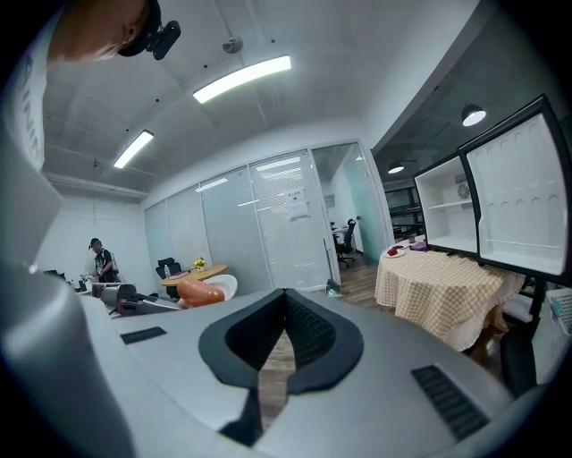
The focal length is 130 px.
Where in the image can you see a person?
(104, 259)

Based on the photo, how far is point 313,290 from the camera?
6.179 feet

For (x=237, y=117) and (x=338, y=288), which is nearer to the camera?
(x=338, y=288)

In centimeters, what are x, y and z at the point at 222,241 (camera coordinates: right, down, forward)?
(-106.1, 25.1, 208.4)

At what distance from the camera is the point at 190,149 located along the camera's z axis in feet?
7.165

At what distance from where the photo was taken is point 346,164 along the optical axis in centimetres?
247.3

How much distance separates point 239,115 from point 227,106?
288mm

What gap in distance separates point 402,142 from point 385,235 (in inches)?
114.11

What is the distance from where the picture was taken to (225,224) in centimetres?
208.2

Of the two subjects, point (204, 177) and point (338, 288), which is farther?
point (204, 177)

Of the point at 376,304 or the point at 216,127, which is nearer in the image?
the point at 376,304

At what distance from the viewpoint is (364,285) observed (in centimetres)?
164.6

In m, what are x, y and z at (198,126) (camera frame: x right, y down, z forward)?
(-1.737, -1.970, 2.031)

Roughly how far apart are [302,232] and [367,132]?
1.915m

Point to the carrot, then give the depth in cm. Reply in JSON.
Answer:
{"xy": [200, 292], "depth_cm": 17.1}

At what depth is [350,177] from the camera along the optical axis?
2.467 meters

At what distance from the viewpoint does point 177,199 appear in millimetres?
2213

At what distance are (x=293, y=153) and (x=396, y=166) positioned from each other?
10.457 ft

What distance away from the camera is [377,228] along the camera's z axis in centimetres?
192.5
